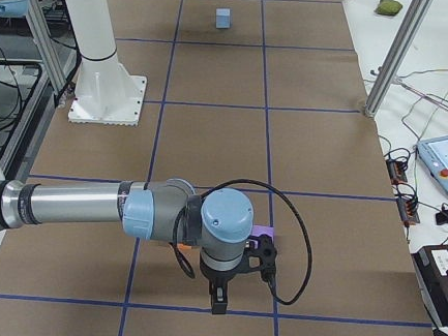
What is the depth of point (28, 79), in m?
2.664
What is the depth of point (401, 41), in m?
1.178
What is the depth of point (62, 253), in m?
1.109
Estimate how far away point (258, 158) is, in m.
1.316
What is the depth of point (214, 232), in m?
0.544
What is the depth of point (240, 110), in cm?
145.5
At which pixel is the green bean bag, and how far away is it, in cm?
(387, 6), 201.8 cm
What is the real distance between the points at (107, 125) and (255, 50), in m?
0.757
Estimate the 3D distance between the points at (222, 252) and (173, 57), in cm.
126.8
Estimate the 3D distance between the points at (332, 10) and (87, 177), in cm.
145.6
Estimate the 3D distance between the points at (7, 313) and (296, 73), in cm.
135.1
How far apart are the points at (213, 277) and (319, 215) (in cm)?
62.0
